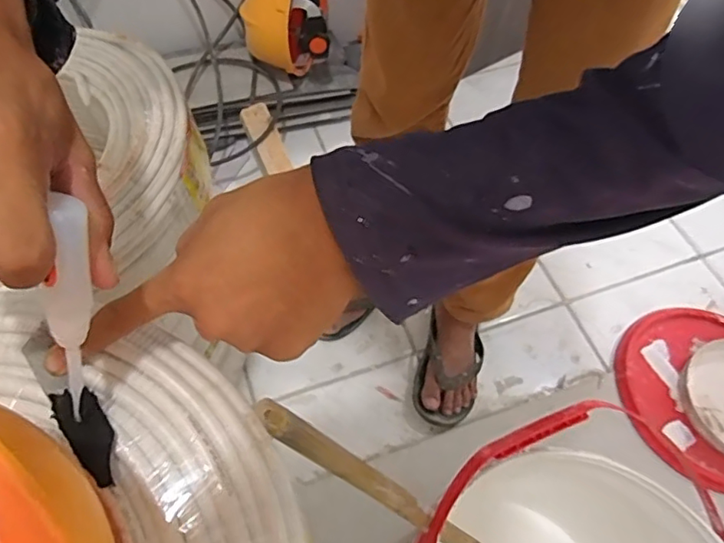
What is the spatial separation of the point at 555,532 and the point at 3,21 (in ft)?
3.25

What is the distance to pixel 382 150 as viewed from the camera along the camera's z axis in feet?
0.82

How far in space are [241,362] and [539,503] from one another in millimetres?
529

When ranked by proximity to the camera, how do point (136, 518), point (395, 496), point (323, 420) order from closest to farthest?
point (136, 518) < point (395, 496) < point (323, 420)

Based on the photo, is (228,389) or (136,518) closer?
(136,518)

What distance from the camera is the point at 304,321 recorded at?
0.27 m

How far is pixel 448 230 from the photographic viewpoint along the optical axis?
0.813 feet

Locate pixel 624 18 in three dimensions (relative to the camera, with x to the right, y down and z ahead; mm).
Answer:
(230, -227, 502)

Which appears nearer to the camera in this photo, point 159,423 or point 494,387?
point 159,423

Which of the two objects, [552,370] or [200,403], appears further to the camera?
[552,370]

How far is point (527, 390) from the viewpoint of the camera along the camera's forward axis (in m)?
1.05

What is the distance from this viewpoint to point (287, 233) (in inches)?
9.79

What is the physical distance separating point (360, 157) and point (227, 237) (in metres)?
0.07

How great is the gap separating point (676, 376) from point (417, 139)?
3.230ft

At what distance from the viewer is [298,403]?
1.03 metres

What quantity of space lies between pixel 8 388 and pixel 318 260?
176mm

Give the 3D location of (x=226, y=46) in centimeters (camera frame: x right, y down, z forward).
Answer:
(-31.4, -51.5, 119.0)

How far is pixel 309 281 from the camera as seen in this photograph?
0.841 ft

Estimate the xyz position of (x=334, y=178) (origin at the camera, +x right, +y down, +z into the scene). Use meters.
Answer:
(-0.014, -0.043, 0.248)

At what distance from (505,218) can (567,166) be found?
0.03 metres

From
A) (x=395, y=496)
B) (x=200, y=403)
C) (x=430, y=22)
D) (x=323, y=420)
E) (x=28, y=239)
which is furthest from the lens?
(x=323, y=420)

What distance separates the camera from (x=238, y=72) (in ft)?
3.80

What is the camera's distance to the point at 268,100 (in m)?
1.15
